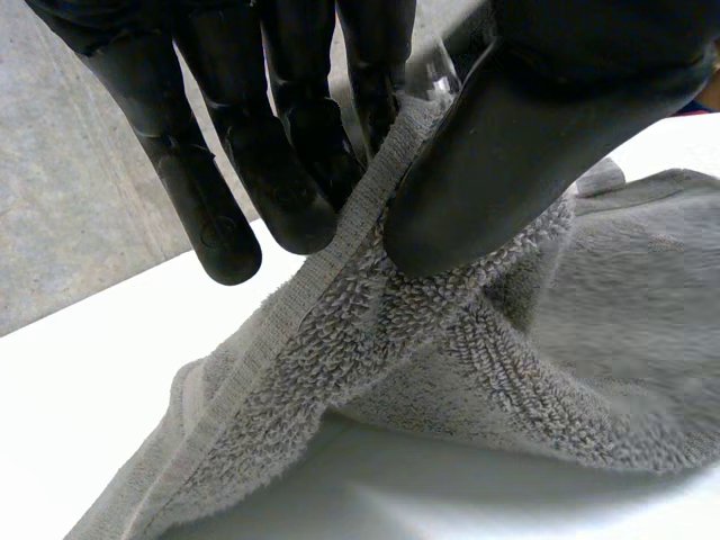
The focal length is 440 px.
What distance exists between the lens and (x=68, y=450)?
1.057ft

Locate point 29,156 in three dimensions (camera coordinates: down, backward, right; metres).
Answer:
(-0.150, -0.562, -0.426)

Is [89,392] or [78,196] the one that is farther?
[78,196]

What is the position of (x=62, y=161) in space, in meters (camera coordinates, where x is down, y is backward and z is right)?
(-0.150, -0.585, -0.399)

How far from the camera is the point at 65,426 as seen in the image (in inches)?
13.79

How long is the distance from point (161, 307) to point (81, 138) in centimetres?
27.2

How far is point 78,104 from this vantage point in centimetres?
58.6

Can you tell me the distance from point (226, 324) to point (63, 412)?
6.10 inches

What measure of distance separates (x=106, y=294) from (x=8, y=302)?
0.111 metres

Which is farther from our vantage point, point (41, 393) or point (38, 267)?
point (38, 267)

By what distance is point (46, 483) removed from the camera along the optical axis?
0.296 meters

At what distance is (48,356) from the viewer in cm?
47.9

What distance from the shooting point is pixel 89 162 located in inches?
23.84

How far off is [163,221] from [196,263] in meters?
0.101

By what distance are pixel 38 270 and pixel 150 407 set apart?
370mm

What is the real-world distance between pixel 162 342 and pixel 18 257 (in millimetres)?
289

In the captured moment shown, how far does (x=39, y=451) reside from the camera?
0.329 metres

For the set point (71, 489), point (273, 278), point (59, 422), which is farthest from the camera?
point (273, 278)

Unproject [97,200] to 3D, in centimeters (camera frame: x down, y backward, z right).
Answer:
(-10.3, -61.9, -37.2)

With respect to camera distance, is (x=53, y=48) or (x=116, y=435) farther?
(x=53, y=48)

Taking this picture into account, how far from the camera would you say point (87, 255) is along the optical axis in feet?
2.036

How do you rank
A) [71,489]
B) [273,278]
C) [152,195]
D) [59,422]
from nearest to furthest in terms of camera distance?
1. [71,489]
2. [59,422]
3. [273,278]
4. [152,195]

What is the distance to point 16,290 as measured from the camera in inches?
22.60
